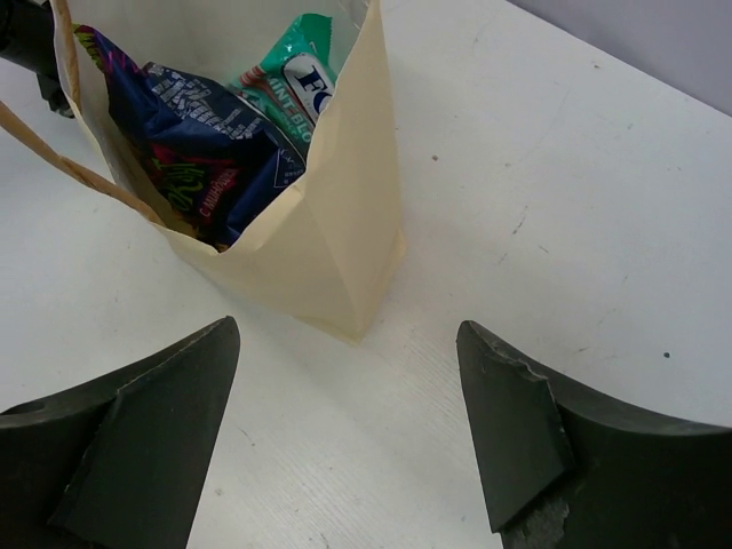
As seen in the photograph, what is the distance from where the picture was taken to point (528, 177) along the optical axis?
44.8cm

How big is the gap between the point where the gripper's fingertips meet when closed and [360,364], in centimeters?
26.4

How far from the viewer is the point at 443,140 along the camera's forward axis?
472 mm

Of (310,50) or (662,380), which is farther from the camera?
(662,380)

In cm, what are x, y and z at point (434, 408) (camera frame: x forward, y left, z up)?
(38.7, -5.9, -11.0)

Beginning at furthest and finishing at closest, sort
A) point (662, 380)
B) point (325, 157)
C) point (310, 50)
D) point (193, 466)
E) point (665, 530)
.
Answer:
point (662, 380) → point (310, 50) → point (325, 157) → point (193, 466) → point (665, 530)

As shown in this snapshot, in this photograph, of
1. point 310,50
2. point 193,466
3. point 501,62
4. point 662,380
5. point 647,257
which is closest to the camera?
point 193,466

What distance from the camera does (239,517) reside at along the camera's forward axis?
1.234ft

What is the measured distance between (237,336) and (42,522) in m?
0.090

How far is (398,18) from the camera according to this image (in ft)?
1.749

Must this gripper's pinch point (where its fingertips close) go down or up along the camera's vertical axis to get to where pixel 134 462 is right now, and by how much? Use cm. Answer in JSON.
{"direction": "down", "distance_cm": 1.7}

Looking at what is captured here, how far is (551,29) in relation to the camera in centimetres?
50.4

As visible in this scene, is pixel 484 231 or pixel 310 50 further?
pixel 484 231

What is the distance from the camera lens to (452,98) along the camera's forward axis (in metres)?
0.488

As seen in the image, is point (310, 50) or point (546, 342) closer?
point (310, 50)

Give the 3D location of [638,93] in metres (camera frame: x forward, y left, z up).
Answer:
(0.465, -0.286, 0.198)

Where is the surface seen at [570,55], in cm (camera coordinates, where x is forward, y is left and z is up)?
(49.0, -22.5, 25.0)

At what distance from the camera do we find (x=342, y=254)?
0.244 meters

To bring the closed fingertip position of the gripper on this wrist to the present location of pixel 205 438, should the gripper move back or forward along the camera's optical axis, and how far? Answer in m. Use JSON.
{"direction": "back", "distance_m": 0.030}

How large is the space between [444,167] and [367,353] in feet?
0.679

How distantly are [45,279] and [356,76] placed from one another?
443 millimetres

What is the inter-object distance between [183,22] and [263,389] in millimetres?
299

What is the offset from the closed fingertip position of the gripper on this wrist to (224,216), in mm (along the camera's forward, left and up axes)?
(102, 73, 53)

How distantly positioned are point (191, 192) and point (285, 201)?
10.1 centimetres

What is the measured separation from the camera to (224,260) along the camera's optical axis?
6.77 inches

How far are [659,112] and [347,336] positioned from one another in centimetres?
39.3

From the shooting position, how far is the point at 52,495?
0.204 feet
